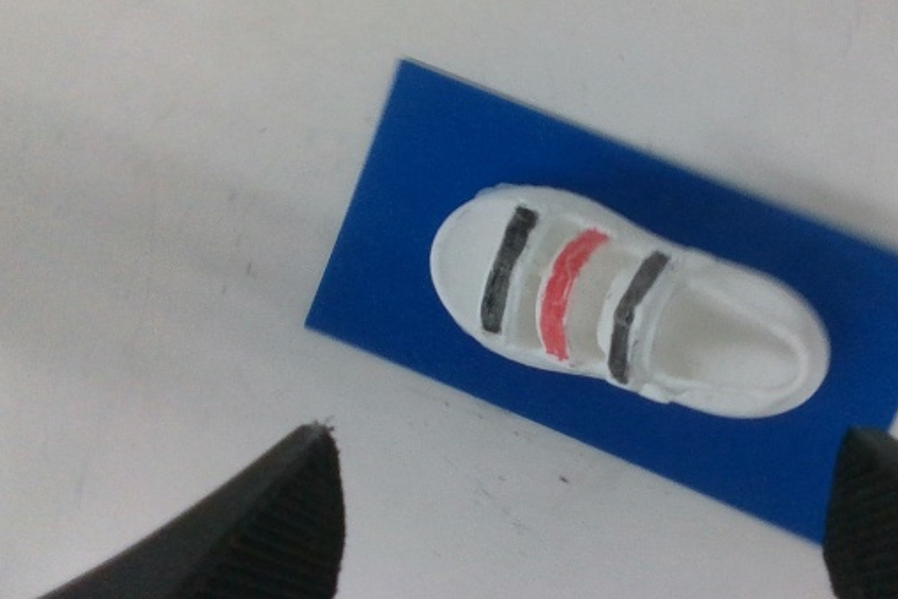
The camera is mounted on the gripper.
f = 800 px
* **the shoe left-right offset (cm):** right: 1.7
